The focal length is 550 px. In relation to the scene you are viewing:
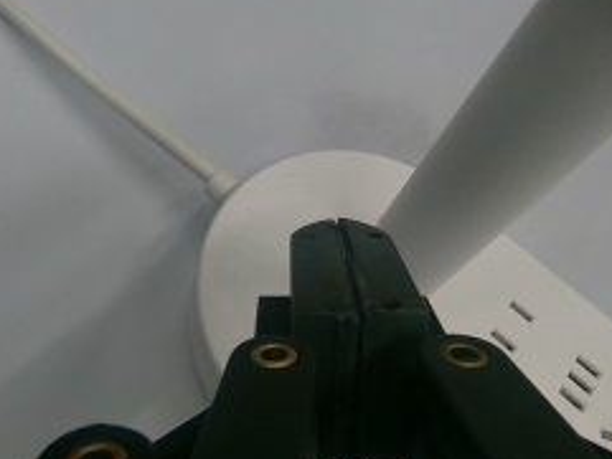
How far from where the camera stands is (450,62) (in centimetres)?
26.1

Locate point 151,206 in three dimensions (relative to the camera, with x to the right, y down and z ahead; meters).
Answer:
(-0.052, -0.008, 0.184)

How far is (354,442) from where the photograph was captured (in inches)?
3.11

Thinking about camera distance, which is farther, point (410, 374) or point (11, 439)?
point (11, 439)

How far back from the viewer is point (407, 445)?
0.078 metres

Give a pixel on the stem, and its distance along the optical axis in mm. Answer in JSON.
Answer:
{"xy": [521, 128], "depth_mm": 85}

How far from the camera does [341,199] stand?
6.61 inches

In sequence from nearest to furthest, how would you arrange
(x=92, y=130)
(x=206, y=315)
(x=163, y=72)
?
(x=206, y=315), (x=92, y=130), (x=163, y=72)

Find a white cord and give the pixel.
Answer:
[90, 84]

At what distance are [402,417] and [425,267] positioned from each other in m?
0.035

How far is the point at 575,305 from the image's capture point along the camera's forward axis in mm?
172

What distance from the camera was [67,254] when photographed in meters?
0.169

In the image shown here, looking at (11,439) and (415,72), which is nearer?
(11,439)

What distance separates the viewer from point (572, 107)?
0.258 ft

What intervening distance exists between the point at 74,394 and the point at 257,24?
0.552 ft

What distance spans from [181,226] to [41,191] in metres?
0.047

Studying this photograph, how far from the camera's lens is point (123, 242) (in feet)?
0.577

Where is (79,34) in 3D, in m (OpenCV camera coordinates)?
(-0.089, -0.077, 0.212)

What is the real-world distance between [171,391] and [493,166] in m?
0.112
